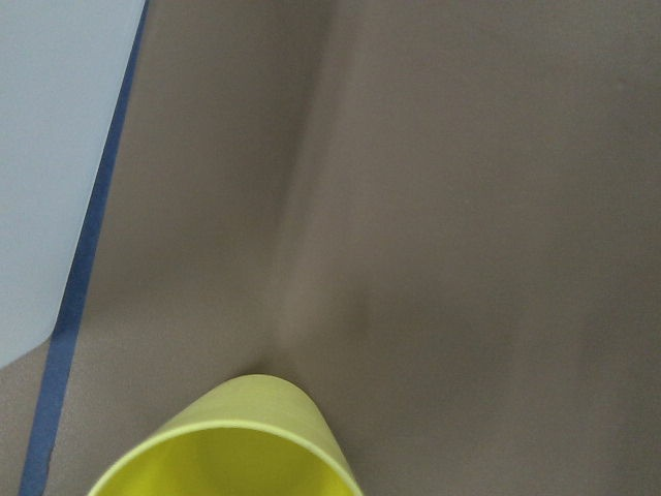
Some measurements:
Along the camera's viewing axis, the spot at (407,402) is 201 millimetres out.
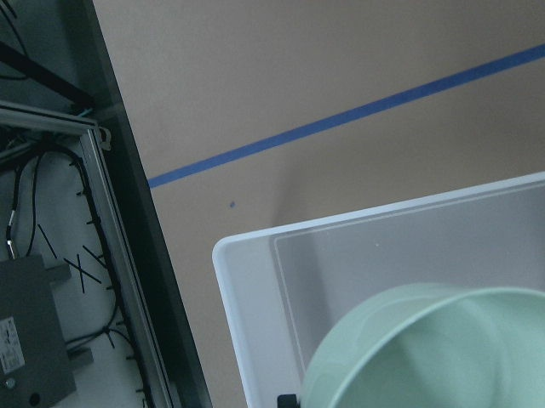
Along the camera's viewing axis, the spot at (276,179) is 365 millimetres out.
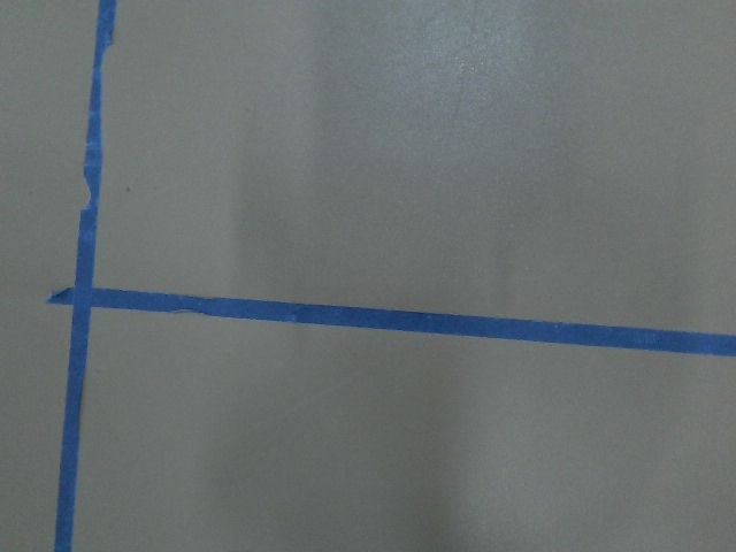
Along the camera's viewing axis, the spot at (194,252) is 272 millimetres out.
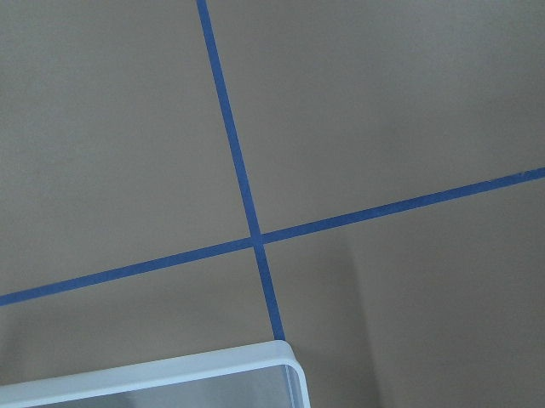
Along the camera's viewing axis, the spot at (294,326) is 378 millimetres out.
